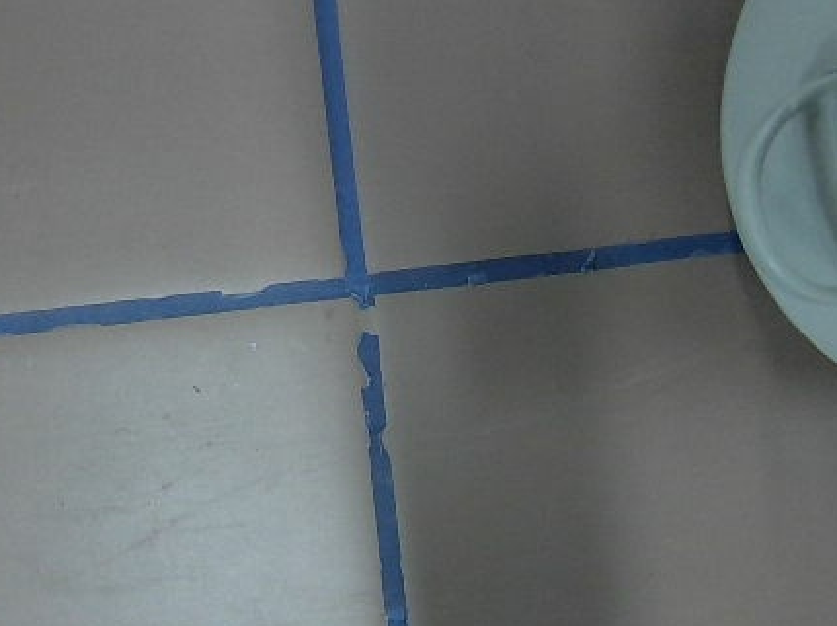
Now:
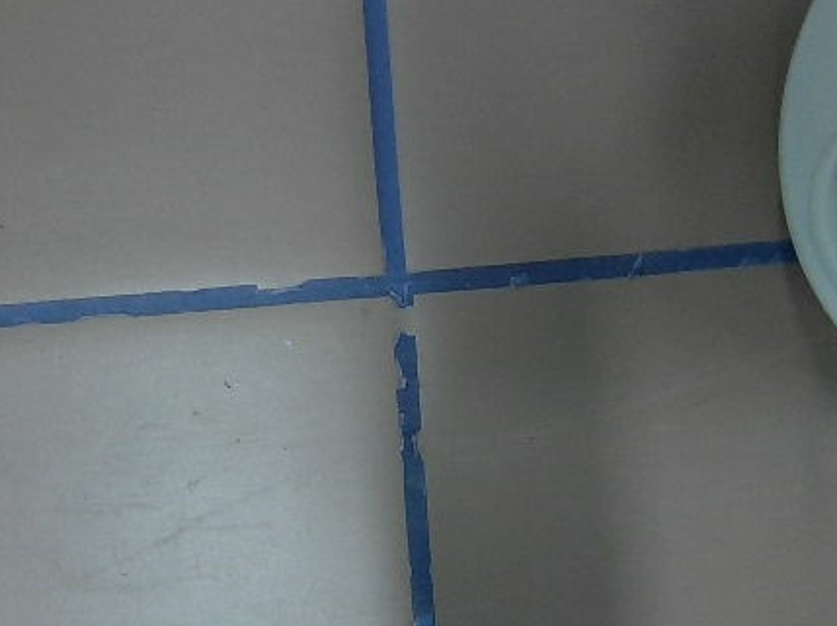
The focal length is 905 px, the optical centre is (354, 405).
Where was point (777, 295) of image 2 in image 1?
[729, 284]
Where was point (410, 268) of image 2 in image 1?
[370, 269]
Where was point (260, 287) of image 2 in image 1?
[225, 293]
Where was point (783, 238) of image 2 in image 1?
[731, 229]
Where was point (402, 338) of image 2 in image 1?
[365, 338]
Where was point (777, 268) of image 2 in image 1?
[727, 259]
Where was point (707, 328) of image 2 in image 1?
[661, 319]
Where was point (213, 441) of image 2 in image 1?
[185, 444]
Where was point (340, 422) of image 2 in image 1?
[307, 422]
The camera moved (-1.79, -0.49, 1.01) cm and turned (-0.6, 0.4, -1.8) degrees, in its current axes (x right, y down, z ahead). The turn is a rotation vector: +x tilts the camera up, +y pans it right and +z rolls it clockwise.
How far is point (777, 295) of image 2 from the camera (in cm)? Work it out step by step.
In image 1: (729, 284)
Lens distortion: small
Corrected for the turn = (729, 284) rotated by (0.6, -0.4, 1.8) degrees = (726, 286)
Parallax in x = 726 - 777 = -51 px
Pixels from centre = 726 - 354 = 372 px
Depth = (focal length × move right - pixels from centre × move ahead) / parallax = (905 × (-1.79) - 372 × 1.01) / (-51) = (-1619.95 - 375.72) / (-51) = -1995.67 / (-51) = 39.1 cm
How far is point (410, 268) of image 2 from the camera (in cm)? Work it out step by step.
In image 1: (370, 269)
Lens distortion: small
Corrected for the turn = (370, 269) rotated by (0.6, -0.4, 1.8) degrees = (368, 260)
Parallax in x = 368 - 410 = -42 px
Pixels from centre = 368 - 354 = 14 px
Depth = (focal length × move right - pixels from centre × move ahead) / parallax = (905 × (-1.79) - 14 × 1.01) / (-42) = (-1619.95 - 14.14) / (-42) = -1634.09 / (-42) = 38.9 cm
